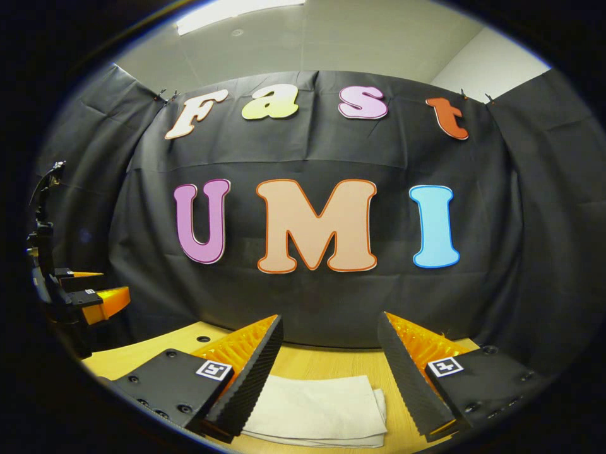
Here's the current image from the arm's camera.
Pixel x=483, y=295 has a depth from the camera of 44.8 cm.
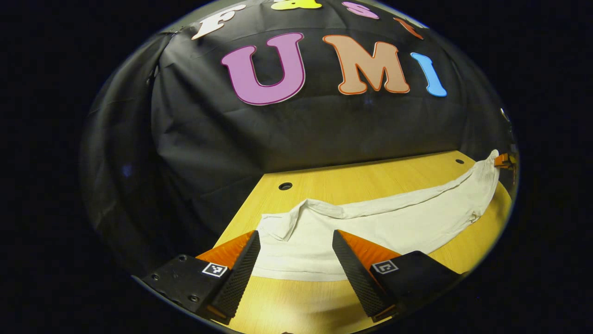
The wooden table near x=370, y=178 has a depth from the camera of 46.4 cm.
